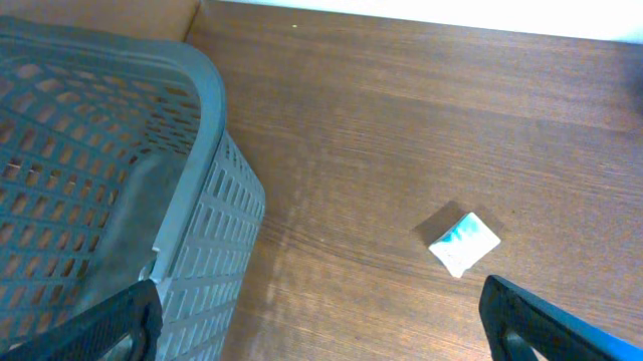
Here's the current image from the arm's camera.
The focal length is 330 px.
Q1. Of pixel 551,322 and pixel 590,321, which sits deeper in the scene?
A1. Pixel 590,321.

Q2. Relative to the camera, is pixel 454,293 farther off than pixel 30,108? Reply YES or NO.
A2. YES.

Q3. What's the camera's distance to pixel 86,95? Measure in millimetres. A rough figure will do. Write numbers in words.
A3. Three hundred seventy-nine millimetres.

Q4. Depth of pixel 483,219 from the viewer? Measure in millimetres. A rough figure will do. Write numbers in words.
A4. Four hundred fifty-five millimetres.

Q5. If I'm looking through this camera, how far away is pixel 409,269? Measure in millimetres. A rough figure will do. Write numbers in words.
A5. Four hundred fifty-one millimetres.

